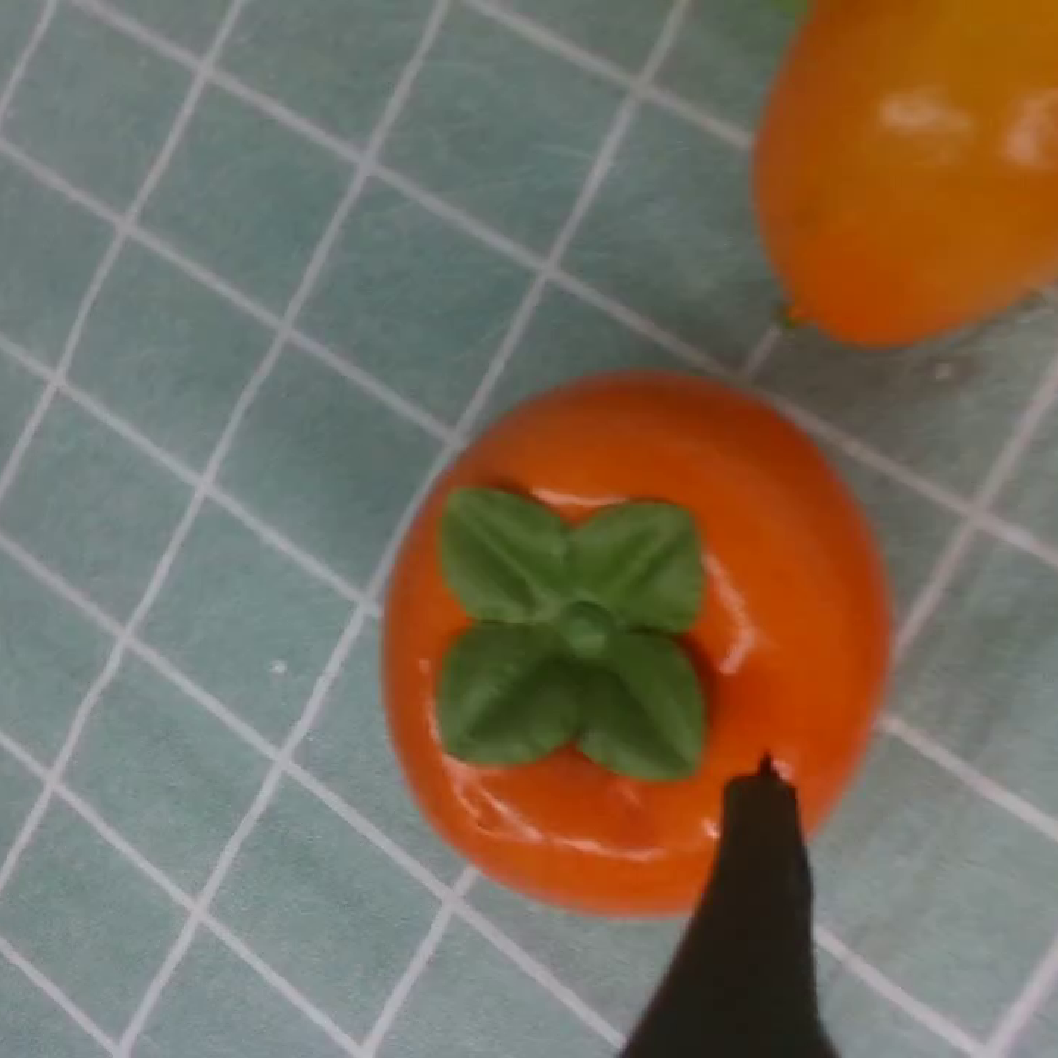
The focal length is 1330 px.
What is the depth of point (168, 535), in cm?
30.8
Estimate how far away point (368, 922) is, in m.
0.282
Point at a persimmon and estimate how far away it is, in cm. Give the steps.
Pixel: (645, 526)
Edges: (637, 373), (637, 913)
Apparent span = 913 − 373 = 540 px
True span ≈ 8.4 cm
Distance = focal length × true span ÷ apparent span = 1330 × 8.4 ÷ 540 = 20.7 cm
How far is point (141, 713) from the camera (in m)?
0.307
